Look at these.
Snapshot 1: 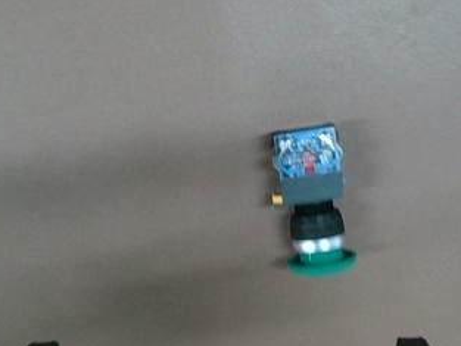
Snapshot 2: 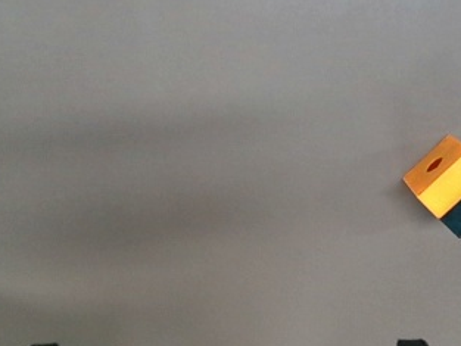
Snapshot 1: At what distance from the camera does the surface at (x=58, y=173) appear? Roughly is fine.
33 cm
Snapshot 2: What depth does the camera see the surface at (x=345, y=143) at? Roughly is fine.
63 cm
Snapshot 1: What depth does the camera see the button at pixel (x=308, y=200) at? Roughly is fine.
29 cm
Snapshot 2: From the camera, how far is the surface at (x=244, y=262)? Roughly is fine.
68 cm
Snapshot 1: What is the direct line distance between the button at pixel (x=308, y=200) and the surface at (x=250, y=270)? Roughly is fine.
6 cm
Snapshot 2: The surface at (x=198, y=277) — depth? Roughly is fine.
69 cm
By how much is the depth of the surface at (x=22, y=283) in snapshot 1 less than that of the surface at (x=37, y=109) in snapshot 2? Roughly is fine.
30 cm
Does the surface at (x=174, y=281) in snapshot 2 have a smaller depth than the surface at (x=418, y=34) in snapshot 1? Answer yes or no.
no
